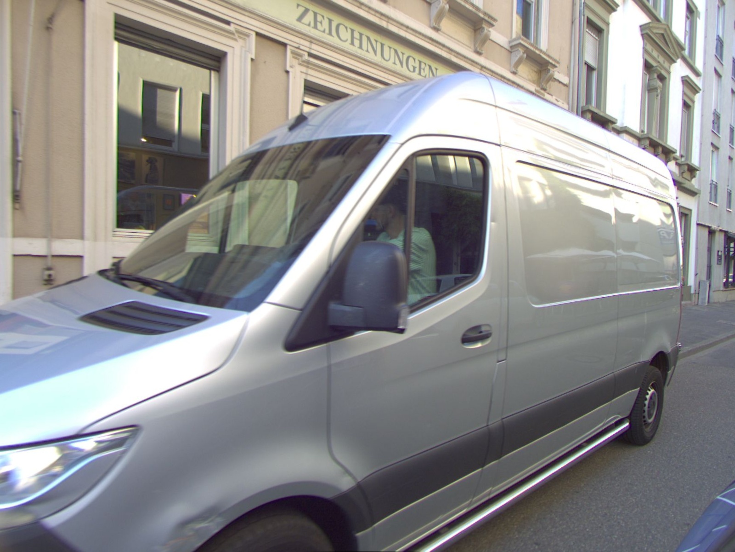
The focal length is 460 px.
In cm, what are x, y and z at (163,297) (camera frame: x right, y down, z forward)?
(-73, 7, 162)

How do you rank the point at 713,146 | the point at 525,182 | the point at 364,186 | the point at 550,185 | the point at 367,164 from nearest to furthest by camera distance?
1. the point at 364,186
2. the point at 367,164
3. the point at 525,182
4. the point at 550,185
5. the point at 713,146

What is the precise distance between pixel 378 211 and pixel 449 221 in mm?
603

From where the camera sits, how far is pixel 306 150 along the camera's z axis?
1.97 metres

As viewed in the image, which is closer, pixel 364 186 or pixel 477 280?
pixel 364 186

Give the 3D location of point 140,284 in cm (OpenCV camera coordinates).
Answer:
(-98, 3, 197)

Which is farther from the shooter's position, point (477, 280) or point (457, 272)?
point (457, 272)

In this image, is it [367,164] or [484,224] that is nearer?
[367,164]

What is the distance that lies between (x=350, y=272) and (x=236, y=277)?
1.37 ft

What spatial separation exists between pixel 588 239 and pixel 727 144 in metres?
22.8

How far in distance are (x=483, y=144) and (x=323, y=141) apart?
2.51ft

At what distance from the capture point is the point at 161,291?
180 centimetres

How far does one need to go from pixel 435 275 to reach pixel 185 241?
170cm

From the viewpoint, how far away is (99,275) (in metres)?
2.23

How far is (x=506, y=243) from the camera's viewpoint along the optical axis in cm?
239

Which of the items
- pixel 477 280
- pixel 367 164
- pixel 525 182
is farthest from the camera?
pixel 525 182

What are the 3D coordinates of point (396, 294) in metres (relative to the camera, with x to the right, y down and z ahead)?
(0.15, 0.09, 2.32)

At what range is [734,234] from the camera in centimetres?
2189

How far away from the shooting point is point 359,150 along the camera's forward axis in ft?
6.41

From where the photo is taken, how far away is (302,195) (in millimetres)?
1827

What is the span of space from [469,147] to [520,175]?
0.53 metres

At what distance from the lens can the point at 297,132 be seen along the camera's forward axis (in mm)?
2410

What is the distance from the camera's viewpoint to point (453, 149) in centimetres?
206
